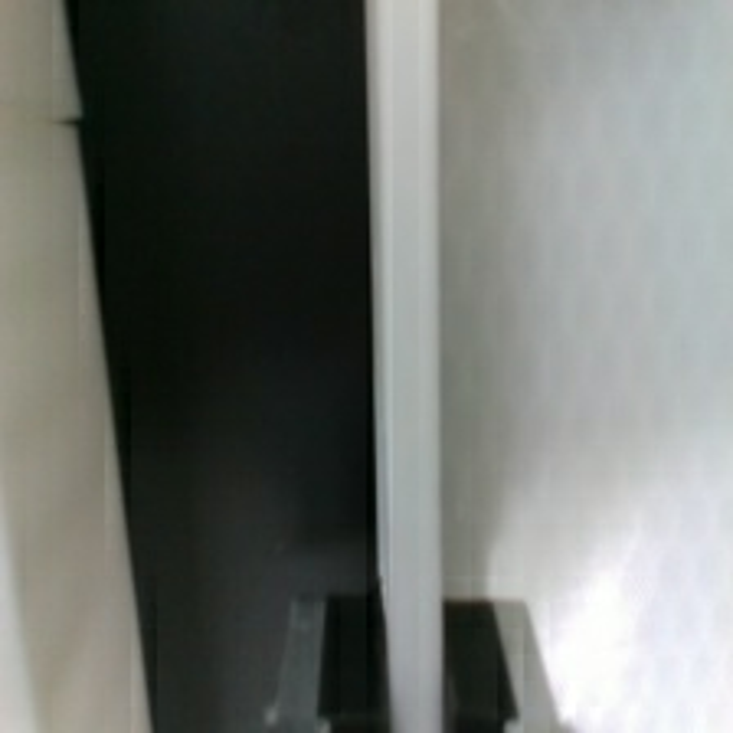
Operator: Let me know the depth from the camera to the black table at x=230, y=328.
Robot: 10.2cm
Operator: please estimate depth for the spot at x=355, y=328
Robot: 10.3cm
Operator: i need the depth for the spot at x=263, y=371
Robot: 10.3cm
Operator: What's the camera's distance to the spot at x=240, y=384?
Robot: 10.4cm
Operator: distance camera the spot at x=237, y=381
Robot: 10.4cm
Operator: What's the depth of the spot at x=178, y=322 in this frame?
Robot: 10.2cm
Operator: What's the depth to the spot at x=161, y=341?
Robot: 10.2cm
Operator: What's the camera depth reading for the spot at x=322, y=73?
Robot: 9.7cm
